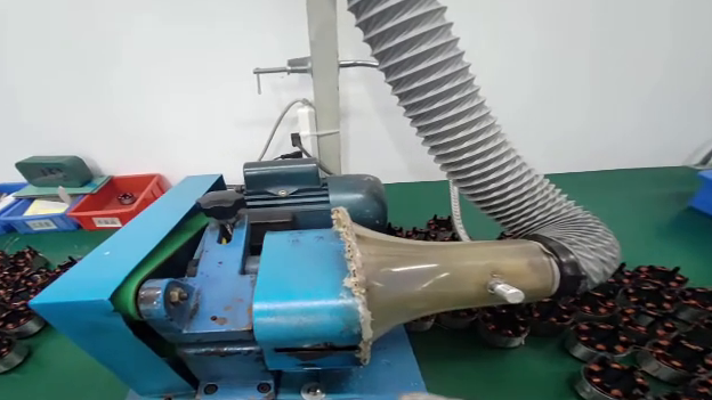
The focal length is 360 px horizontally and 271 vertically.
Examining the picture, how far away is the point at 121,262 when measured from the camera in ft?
0.738

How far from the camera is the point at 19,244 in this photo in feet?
1.763

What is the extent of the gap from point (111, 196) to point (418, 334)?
732mm

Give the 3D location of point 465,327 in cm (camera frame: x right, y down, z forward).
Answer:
(12.5, 19.7, 42.7)

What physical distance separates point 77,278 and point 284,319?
0.471ft

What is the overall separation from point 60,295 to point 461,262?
11.25 inches

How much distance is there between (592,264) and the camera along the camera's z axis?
32.3 cm

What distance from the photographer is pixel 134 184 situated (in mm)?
762

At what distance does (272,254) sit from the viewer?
0.291 metres

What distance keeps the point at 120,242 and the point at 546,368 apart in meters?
0.460

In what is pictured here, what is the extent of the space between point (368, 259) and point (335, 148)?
0.453 meters

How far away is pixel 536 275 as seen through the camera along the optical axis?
0.312 meters

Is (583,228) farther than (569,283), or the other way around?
(583,228)

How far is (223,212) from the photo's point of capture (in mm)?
319

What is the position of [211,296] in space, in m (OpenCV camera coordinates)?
(-0.112, 0.099, 0.257)

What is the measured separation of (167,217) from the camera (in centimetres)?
31.6

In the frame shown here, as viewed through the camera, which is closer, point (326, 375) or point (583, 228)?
point (326, 375)

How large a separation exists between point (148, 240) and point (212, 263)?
0.059m

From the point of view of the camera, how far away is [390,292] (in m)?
0.274

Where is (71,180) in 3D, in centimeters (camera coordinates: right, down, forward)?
(-60.7, -6.1, 69.8)
